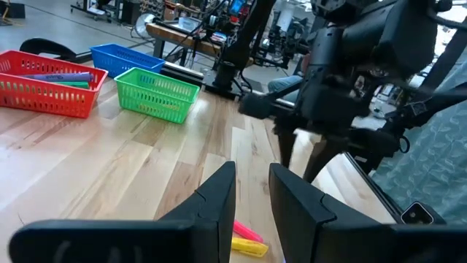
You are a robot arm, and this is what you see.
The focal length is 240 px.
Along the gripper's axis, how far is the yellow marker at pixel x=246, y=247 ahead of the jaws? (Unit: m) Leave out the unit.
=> 0.112
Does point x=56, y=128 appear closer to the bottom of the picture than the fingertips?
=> no
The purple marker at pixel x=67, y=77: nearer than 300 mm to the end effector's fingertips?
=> no
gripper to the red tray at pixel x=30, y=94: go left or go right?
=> left
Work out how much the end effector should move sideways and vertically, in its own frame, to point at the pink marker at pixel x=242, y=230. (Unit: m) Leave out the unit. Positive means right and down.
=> (-0.002, 0.153)
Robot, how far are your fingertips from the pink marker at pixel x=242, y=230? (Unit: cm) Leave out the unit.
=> 20.4
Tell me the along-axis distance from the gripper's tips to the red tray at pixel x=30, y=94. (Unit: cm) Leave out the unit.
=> 25.1
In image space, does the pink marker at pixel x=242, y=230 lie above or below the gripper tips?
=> below
